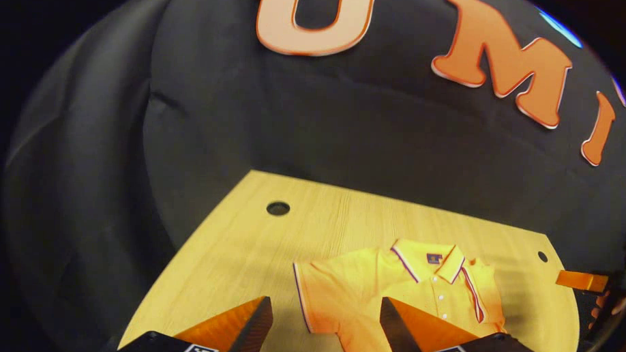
What depth does the camera see the shirt at [395, 285] at?
Its depth is about 328 millimetres.

Looking at this photo, is the spot at [237, 334] or the spot at [354, 155] farther from where the picture was taken?
the spot at [354, 155]

am i right that the spot at [381, 90] is further from camera than the spot at [301, 144]
(Y/N)
N

What is the true 3D distance from the spot at [301, 144] to the spot at [437, 77]?
Approximately 385 millimetres.

How far does the spot at [428, 281] lie from the point of view of this shot?
About 332 millimetres.

When you look at this photo, can you tell me which of the two, the spot at [476, 227] or the spot at [437, 77], is positioned farther away from the camera that took it?
the spot at [476, 227]

